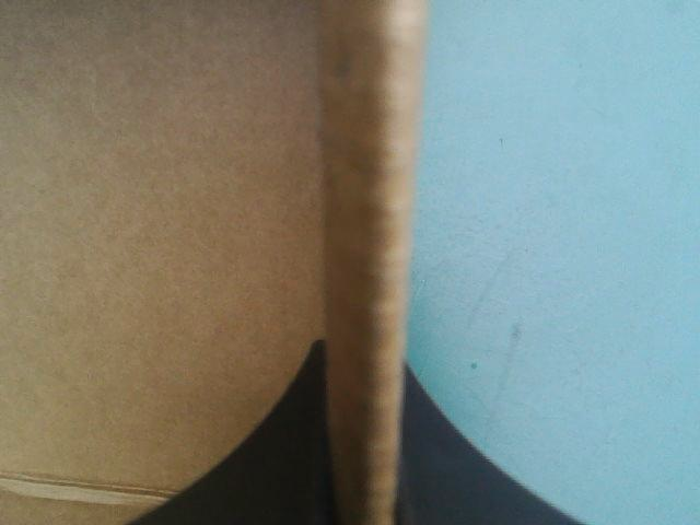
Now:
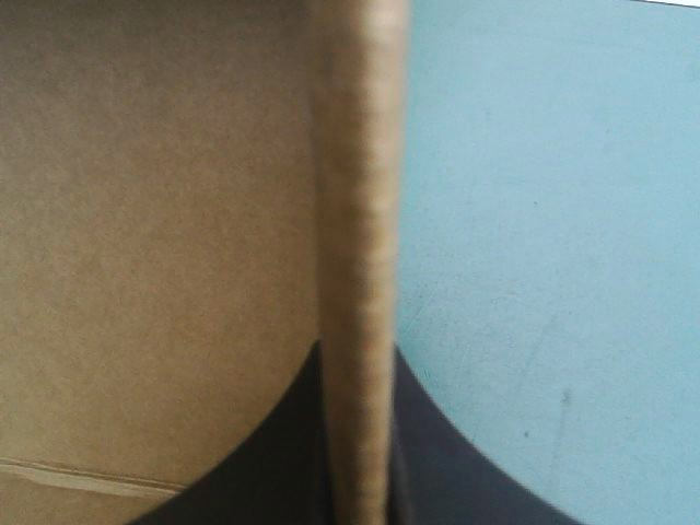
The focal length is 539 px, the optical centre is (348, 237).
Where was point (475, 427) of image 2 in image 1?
[425, 358]
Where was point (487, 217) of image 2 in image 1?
[451, 153]
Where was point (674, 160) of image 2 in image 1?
[646, 96]
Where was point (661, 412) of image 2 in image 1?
[607, 348]
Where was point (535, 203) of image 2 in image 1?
[500, 140]
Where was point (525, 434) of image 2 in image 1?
[473, 366]
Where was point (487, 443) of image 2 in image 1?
[435, 373]
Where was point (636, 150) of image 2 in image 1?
[607, 86]
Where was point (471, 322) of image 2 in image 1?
[429, 258]
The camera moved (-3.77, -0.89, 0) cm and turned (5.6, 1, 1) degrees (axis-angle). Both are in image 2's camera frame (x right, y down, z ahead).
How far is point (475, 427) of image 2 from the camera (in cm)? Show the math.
In image 1: (425, 358)
Lens distortion: small
Corrected for the turn = (425, 358) rotated by (-5.6, -1, -1) degrees = (420, 413)
Disparity in x = 420 - 475 = -55 px
Pixels from centre = 420 - 348 = 72 px
Depth = (focal length * move right - pixels from centre * move ahead) / disparity = (539 * (-3.77) - 72 * 0) / (-55) = (-2032.03 - 0) / (-55) = -2032.03 / (-55) = 36.9 cm
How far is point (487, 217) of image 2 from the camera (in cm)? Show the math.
In image 1: (451, 153)
Lens distortion: small
Corrected for the turn = (451, 153) rotated by (-5.6, -1, -1) degrees = (439, 205)
Disparity in x = 439 - 487 = -48 px
Pixels from centre = 439 - 348 = 91 px
Depth = (focal length * move right - pixels from centre * move ahead) / disparity = (539 * (-3.77) - 91 * 0) / (-48) = (-2032.03 - 0) / (-48) = -2032.03 / (-48) = 42.3 cm
